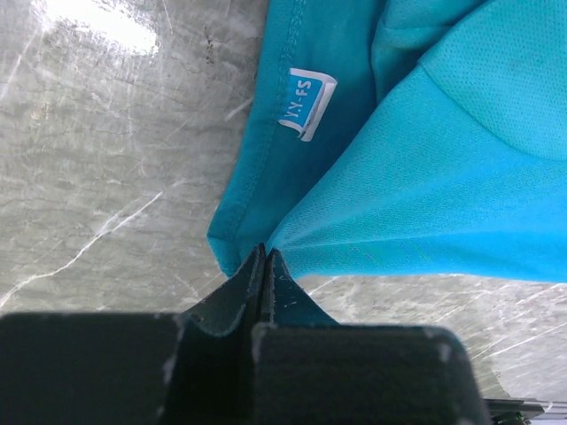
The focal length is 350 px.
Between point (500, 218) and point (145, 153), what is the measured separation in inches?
7.13

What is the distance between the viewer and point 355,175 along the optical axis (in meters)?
0.144

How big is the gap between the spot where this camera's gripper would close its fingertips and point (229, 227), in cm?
2.8

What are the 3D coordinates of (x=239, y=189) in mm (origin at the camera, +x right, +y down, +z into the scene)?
(-19, -12, 158)

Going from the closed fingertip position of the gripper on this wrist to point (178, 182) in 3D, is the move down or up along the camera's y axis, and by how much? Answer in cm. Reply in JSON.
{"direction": "up", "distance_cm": 3.3}

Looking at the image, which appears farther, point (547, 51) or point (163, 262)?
point (163, 262)

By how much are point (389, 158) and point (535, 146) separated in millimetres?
67

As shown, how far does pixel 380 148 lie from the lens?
14.0 cm

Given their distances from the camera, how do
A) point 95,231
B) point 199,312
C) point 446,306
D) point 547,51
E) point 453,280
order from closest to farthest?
1. point 199,312
2. point 547,51
3. point 95,231
4. point 453,280
5. point 446,306

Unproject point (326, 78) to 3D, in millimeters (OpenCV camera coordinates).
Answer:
(17, -53, 133)

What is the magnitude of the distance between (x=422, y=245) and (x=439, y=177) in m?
0.053

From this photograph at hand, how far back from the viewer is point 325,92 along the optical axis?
0.137 meters

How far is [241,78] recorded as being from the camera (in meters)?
0.135

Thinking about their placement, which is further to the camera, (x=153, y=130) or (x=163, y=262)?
(x=163, y=262)

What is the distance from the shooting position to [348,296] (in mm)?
255

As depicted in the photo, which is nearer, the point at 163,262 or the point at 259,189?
the point at 259,189

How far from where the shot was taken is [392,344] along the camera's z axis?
3.2cm

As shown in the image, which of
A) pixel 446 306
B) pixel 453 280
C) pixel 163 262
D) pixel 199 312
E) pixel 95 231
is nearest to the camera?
pixel 199 312

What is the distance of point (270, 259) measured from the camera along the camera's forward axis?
0.420 ft

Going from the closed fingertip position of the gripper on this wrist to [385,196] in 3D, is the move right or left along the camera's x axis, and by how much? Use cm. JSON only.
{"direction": "right", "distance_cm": 5.2}

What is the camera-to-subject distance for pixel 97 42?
118 millimetres

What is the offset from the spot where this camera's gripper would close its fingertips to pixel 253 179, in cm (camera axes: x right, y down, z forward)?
(-0.7, -3.4, 0.6)

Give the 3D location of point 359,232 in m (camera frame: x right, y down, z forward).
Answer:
(0.037, 0.008, 0.165)

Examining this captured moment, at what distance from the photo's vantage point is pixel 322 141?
5.87 inches

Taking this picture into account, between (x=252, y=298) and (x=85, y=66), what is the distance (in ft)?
0.337

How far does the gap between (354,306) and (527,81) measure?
0.187m

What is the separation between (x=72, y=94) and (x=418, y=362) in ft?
0.475
